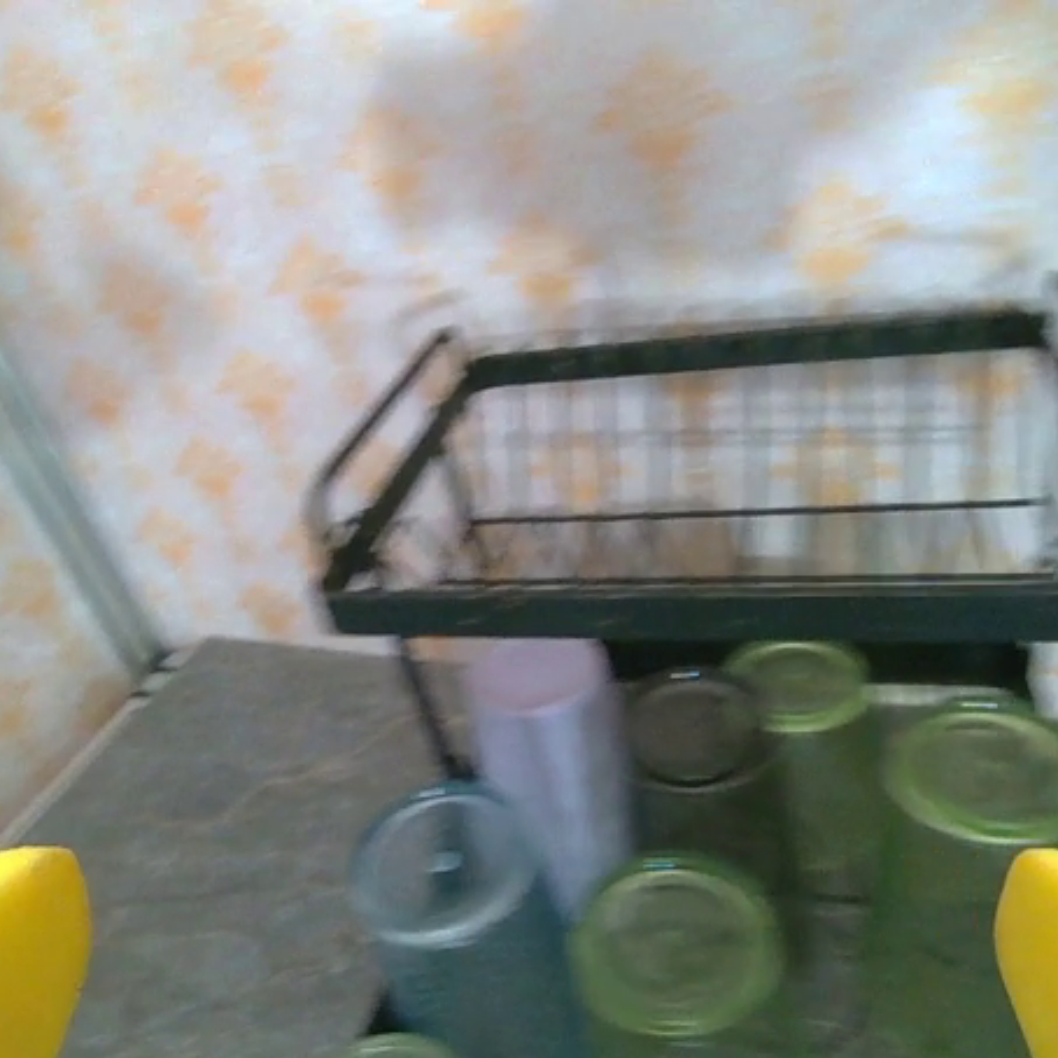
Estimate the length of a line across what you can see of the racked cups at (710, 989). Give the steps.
Real span ≈ 6.0 cm
Edges: (591, 1015), (789, 973)
Span in the image = √((789 - 591)² + (1015 - 973)²) = 202 px
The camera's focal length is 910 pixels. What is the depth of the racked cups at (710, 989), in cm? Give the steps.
Distance from the camera = focal length · real span / span in the image = 910 · 6.0 / 202 = 27.0 cm
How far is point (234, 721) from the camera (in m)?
0.66
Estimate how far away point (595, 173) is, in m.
0.43
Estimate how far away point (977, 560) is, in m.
0.48
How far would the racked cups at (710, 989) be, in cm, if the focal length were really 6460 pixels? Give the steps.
Distance from the camera = focal length · real span / span in the image = 6460 · 6.0 / 202 = 191.9 cm
